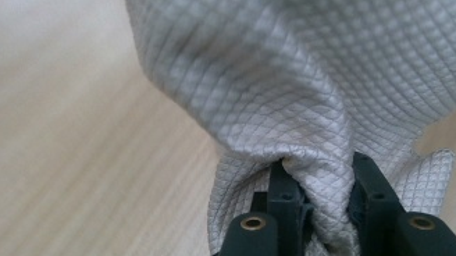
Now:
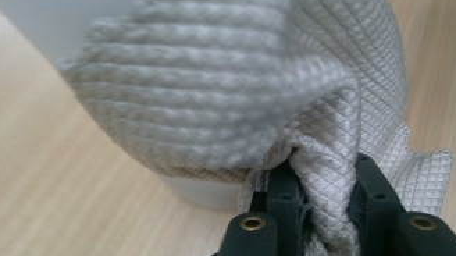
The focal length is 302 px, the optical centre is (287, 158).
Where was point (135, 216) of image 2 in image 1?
[191, 188]
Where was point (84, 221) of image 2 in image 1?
[144, 190]
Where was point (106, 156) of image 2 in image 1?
[163, 133]
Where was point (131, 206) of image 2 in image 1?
[187, 179]
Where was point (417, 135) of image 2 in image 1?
[450, 130]
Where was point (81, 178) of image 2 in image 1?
[141, 152]
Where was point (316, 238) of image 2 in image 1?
moved
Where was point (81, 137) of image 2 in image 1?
[140, 114]
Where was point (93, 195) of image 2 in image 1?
[153, 167]
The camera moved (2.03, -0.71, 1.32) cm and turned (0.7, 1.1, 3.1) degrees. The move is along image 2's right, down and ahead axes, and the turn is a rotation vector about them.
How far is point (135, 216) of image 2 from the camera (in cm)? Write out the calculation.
Match in image 1: (191, 188)
Lens distortion: small
With the camera's turn undone = (191, 188) rotated by (-0.7, -1.1, -3.1) degrees = (186, 197)
Parallax in x = 186 − 135 = 51 px
Pixels from centre = 186 − 287 = -101 px
Depth = (focal length × move right − pixels from centre × move ahead) ÷ parallax = (302 × 2.03 − (-101) × 1.32) ÷ 51 = (613.06 − (-133.32)) ÷ 51 = 746.38 ÷ 51 = 14.6 cm
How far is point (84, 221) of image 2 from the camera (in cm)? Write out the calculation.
Match in image 1: (144, 190)
Lens distortion: small
With the camera's turn undone = (144, 190) rotated by (-0.7, -1.1, -3.1) degrees = (139, 202)
Parallax in x = 139 − 84 = 55 px
Pixels from centre = 139 − 287 = -148 px
Depth = (focal length × move right − pixels from centre × move ahead) ÷ parallax = (302 × 2.03 − (-148) × 1.32) ÷ 55 = (613.06 − (-195.36)) ÷ 55 = 808.42 ÷ 55 = 14.7 cm
